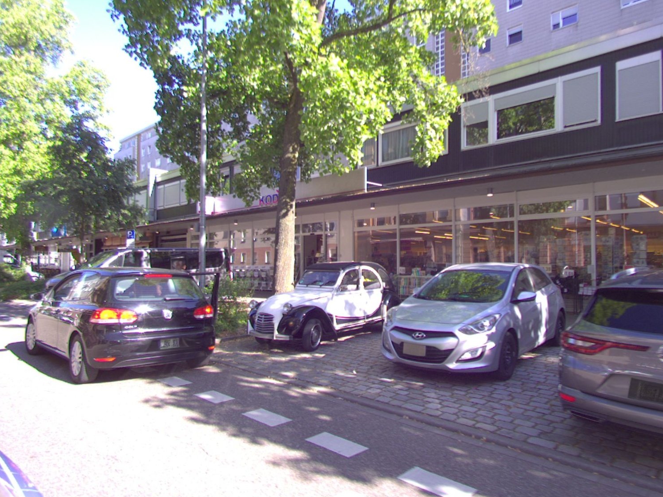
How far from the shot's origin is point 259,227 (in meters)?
22.6

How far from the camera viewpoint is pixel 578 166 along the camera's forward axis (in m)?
10.0

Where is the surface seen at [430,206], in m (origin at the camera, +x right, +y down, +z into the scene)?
(3.49, -1.45, 15.30)

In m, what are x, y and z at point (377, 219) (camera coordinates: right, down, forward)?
(1.85, -1.11, 17.42)

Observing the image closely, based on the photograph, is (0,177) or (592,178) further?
(0,177)

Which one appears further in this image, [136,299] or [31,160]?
[31,160]

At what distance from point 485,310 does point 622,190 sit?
26.8ft

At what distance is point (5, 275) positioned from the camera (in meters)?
29.2

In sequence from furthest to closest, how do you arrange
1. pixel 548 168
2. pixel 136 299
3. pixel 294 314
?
pixel 548 168
pixel 294 314
pixel 136 299

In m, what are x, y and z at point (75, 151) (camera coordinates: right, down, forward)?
(-12.08, -4.47, 21.89)

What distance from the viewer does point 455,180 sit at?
12336 millimetres

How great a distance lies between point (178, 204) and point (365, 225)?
1602 cm

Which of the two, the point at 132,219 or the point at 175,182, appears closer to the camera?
the point at 132,219

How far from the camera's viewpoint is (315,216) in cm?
1960

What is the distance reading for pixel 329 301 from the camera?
26.6 ft

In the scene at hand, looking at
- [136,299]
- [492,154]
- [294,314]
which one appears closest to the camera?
[136,299]

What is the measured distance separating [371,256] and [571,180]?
31.8 ft

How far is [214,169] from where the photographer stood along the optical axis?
51.4 ft

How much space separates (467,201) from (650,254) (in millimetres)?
5316

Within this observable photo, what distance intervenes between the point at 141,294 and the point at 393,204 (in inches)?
426

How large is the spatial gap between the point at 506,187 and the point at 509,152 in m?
1.49

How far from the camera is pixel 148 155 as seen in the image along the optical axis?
81.9 meters

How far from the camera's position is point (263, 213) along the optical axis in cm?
1886
